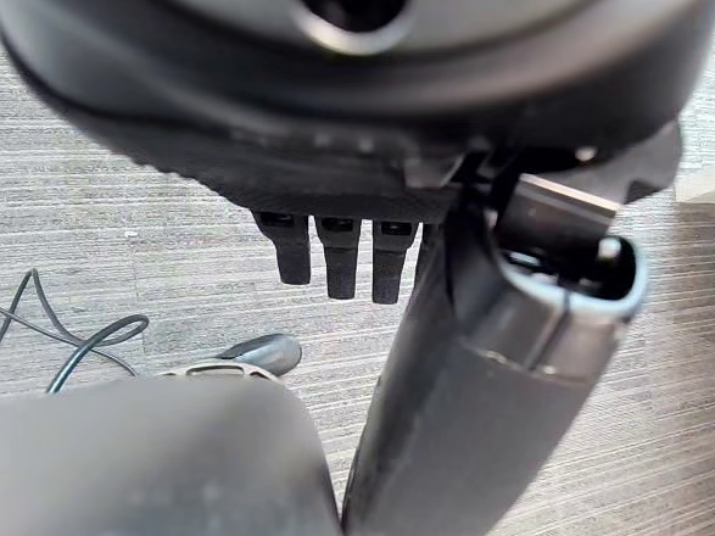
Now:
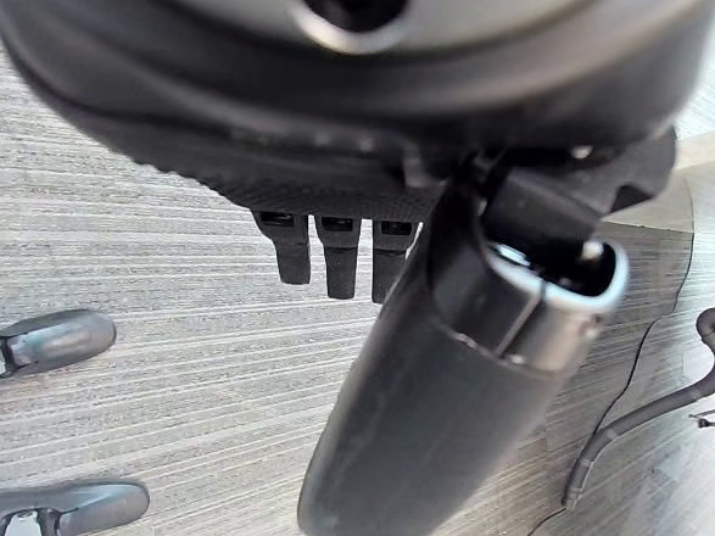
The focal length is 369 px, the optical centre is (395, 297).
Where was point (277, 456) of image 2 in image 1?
hidden
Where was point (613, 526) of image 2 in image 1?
out of view
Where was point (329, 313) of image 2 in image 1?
hidden
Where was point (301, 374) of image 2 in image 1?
hidden
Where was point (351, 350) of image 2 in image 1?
hidden
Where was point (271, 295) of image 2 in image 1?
hidden
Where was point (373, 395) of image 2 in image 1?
on the gripper
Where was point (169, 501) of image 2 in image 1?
hidden
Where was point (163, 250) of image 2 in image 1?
hidden
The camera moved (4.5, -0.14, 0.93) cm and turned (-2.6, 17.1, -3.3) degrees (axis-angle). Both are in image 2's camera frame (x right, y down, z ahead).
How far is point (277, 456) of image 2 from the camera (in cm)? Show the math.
Match in image 1: hidden, so can't triangulate
Depth by eye ~ 61.9 cm
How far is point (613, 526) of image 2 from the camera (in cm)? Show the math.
Match in image 1: out of view, so can't triangulate
Depth by eye ~ 113.5 cm
